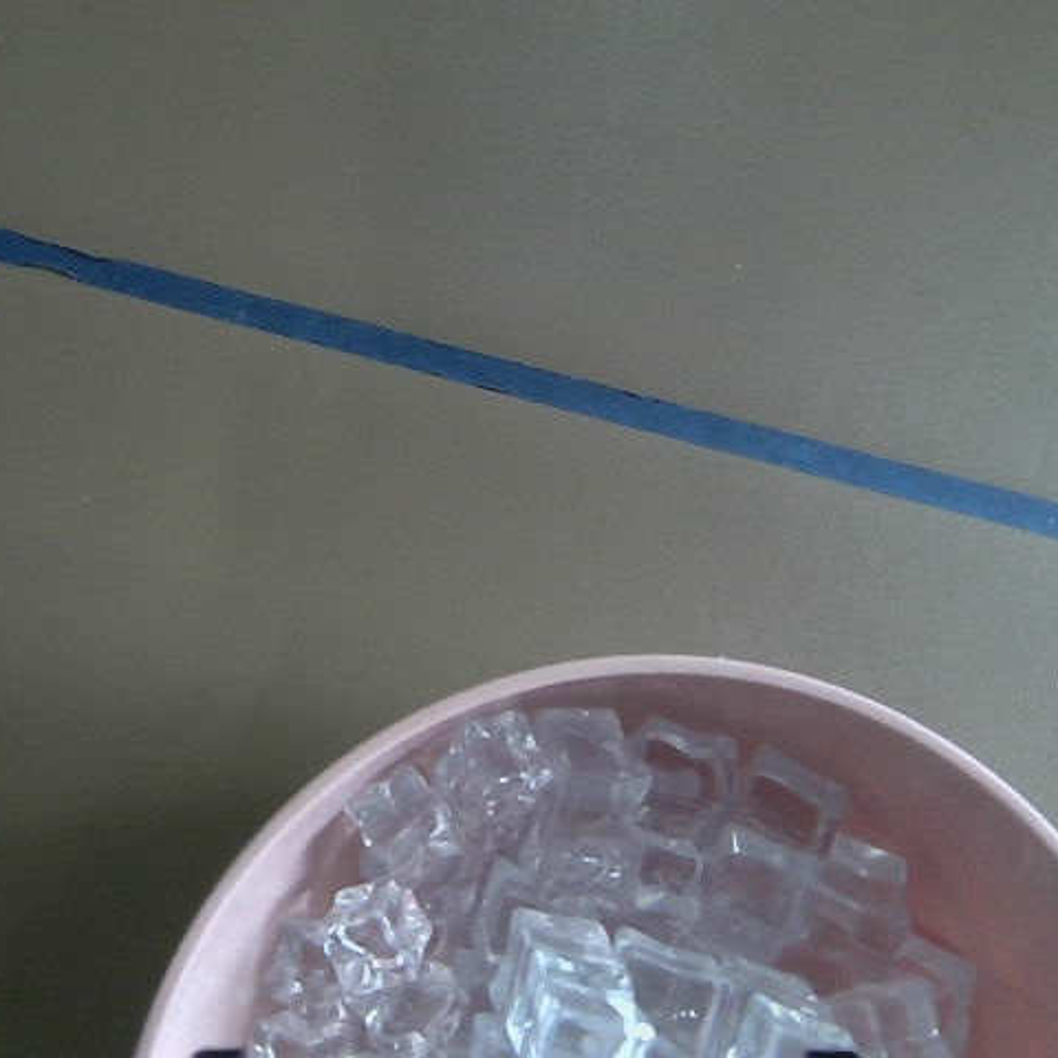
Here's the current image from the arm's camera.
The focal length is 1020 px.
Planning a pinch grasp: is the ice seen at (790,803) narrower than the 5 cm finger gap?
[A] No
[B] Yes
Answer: [B]
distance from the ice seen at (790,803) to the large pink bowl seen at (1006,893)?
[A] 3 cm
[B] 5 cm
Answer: [B]
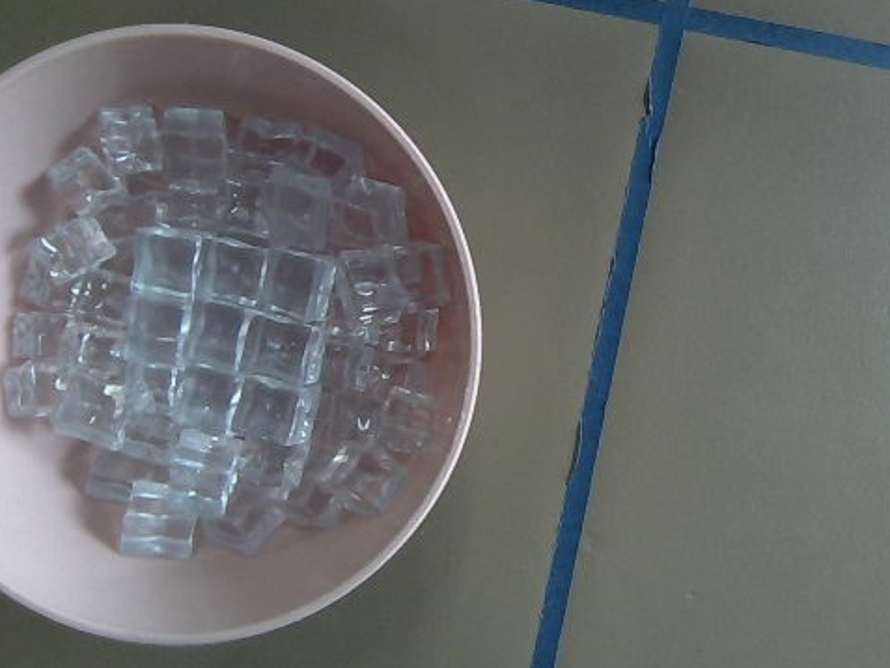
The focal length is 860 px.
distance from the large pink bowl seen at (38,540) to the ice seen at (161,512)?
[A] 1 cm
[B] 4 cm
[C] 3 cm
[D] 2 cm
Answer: [B]
